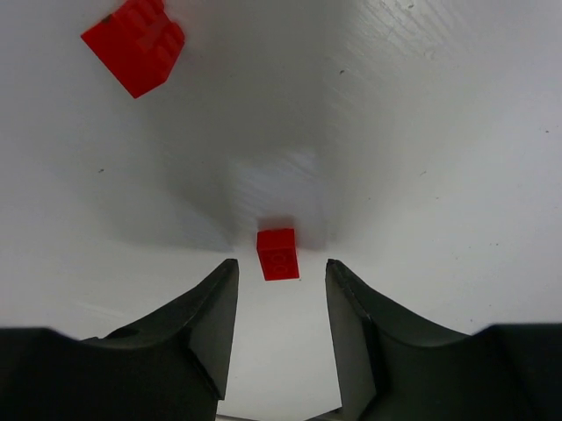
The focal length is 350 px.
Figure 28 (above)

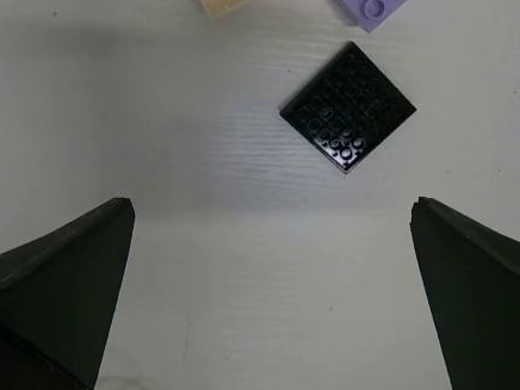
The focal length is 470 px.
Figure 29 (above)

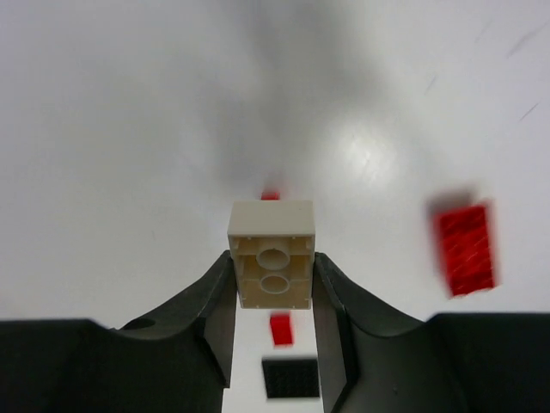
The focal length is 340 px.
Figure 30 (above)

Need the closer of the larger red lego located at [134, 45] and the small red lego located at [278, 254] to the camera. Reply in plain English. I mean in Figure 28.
The larger red lego is nearer.

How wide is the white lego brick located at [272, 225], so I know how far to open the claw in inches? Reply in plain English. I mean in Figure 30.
About 1.2 inches, judging by the image.

